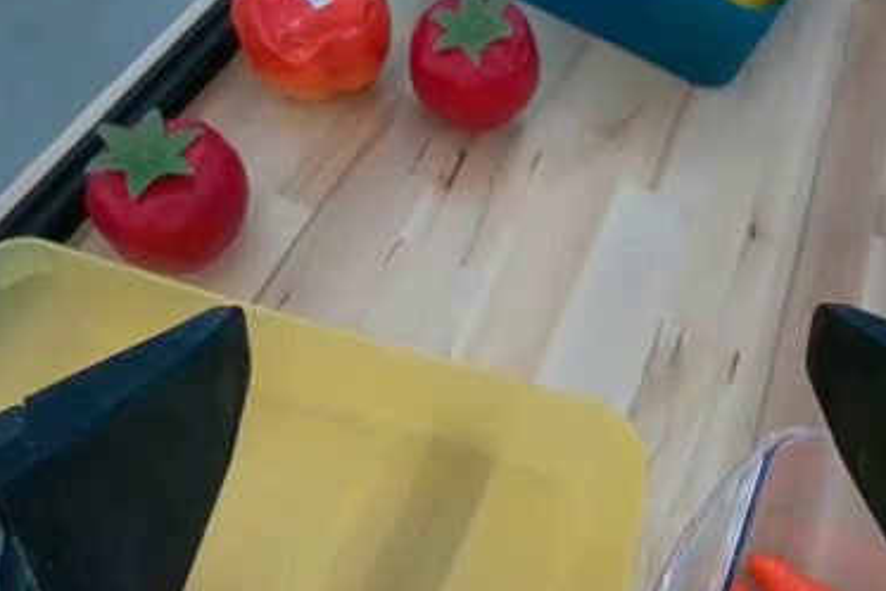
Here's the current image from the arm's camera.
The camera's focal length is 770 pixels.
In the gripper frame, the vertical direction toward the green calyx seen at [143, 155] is down.
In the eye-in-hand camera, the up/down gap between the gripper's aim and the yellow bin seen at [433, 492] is 159 mm down.
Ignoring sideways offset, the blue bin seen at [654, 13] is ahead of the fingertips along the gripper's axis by 344 mm.
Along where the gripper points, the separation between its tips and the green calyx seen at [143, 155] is 209 mm.
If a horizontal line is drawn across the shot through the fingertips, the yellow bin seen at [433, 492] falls below it.
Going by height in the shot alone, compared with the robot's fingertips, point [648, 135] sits higher.
